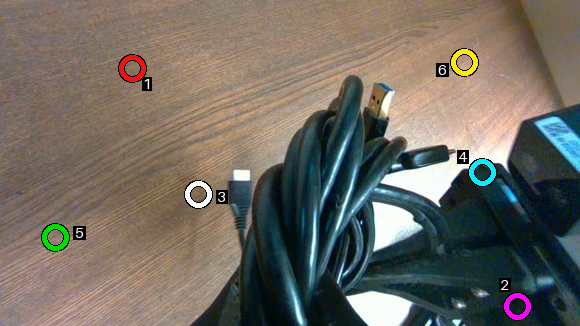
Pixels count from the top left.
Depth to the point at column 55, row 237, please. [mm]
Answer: ~225 millimeters
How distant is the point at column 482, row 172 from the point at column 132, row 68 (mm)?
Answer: ~293 millimeters
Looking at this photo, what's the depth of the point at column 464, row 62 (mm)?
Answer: ~537 millimeters
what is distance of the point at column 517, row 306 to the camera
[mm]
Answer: ~160 millimeters
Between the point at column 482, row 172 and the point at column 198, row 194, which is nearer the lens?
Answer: the point at column 482, row 172
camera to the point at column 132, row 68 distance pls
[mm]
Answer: ~269 millimeters
